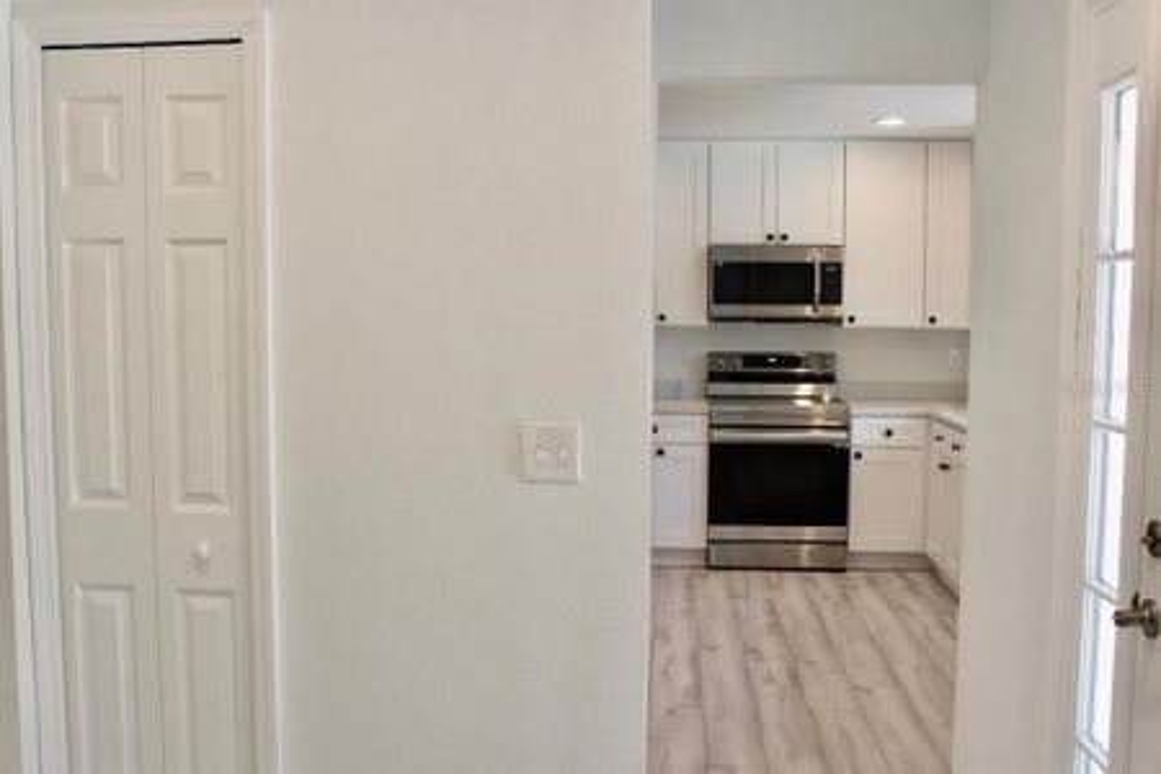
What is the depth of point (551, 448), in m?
2.186
